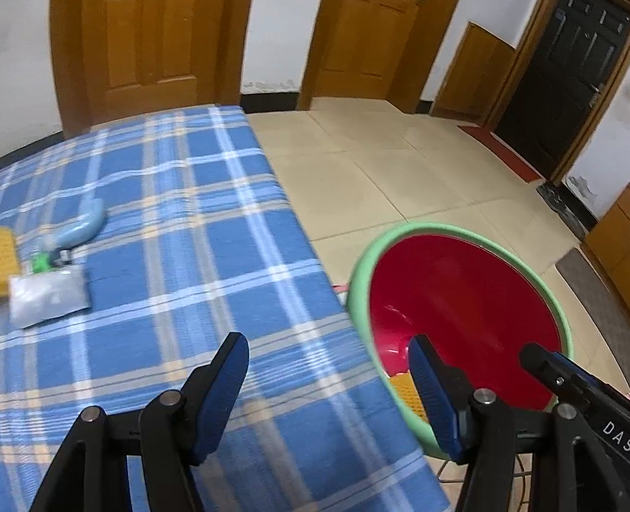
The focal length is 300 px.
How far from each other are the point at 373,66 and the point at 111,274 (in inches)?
84.85

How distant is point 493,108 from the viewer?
2.128m

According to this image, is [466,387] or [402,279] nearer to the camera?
[466,387]

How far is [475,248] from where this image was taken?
12.16 inches

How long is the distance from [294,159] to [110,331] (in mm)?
1217

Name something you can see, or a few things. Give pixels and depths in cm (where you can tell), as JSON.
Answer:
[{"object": "pale blue tube", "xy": [87, 226], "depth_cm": 18.5}, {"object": "flat silver packet", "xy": [51, 296]}, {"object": "table", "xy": [199, 240], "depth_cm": 21.1}]

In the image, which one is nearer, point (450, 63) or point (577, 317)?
point (577, 317)

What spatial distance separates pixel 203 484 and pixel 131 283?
0.136 metres

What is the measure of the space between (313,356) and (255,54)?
1.536m

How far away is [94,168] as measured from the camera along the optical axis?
0.793 ft

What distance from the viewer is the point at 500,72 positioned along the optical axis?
73.68 inches

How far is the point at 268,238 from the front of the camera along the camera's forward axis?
8.80 inches

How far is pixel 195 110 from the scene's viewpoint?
1.102ft

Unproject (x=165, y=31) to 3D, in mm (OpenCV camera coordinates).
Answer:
(-783, -1142, 1066)

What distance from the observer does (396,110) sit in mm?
1958

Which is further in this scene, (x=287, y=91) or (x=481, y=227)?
(x=287, y=91)

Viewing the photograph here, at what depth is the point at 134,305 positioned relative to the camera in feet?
0.556

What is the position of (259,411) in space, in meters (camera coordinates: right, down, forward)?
(-0.032, 0.085, 0.146)
